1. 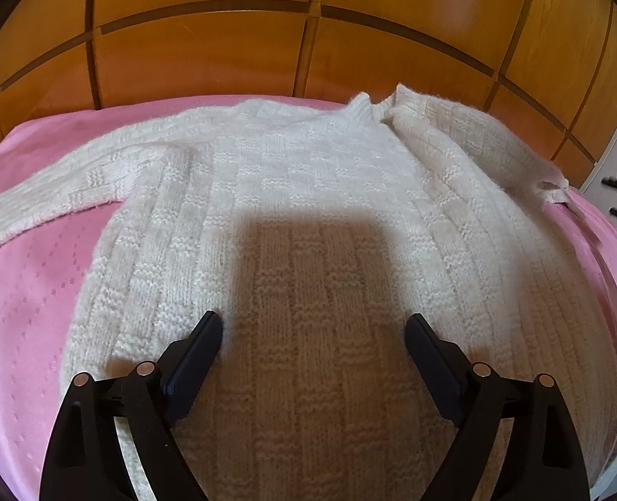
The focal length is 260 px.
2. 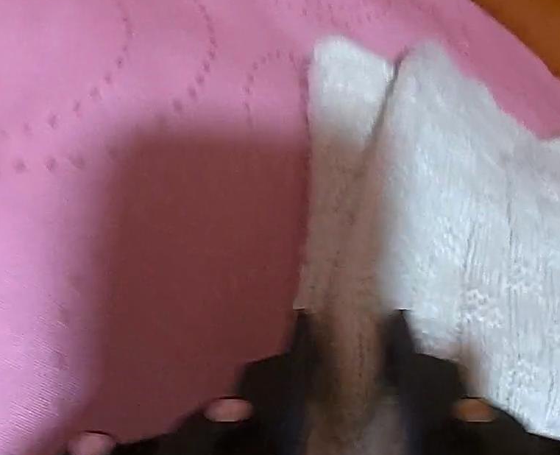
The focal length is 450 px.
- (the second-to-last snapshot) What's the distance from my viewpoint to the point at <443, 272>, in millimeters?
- That's 134 mm.
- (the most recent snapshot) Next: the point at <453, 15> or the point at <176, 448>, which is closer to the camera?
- Pretty sure it's the point at <176, 448>.
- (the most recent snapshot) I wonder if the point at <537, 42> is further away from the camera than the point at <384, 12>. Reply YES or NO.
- YES
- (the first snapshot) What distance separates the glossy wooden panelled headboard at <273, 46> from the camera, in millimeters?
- 301 mm from the camera.
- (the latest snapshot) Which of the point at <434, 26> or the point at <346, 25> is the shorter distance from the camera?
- Looks like the point at <346, 25>.
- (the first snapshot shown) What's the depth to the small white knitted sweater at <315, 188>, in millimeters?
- Somewhere near 174 mm.
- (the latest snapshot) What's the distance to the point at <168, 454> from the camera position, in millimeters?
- 72 mm.
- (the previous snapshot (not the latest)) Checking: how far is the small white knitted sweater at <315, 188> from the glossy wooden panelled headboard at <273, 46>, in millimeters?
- About 303 mm apart.
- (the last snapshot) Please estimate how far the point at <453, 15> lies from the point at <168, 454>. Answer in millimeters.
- Roughly 372 mm.
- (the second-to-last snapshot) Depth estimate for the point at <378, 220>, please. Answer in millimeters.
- The camera is 158 mm from the point at <378, 220>.
